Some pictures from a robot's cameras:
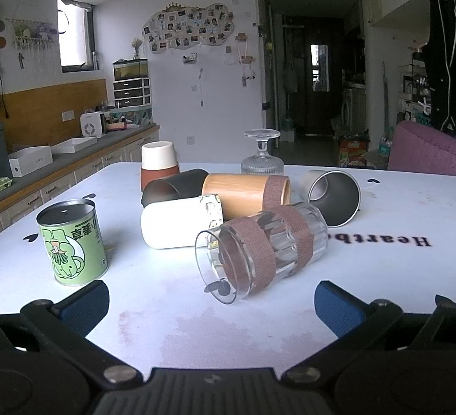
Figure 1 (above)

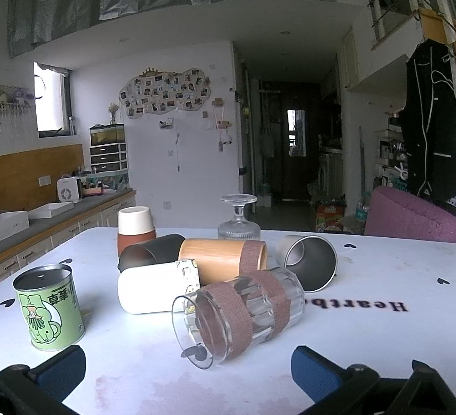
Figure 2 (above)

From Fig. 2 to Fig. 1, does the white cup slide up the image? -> yes
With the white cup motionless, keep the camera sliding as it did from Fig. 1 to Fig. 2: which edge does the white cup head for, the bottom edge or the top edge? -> the bottom edge
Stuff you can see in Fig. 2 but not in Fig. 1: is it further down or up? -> up
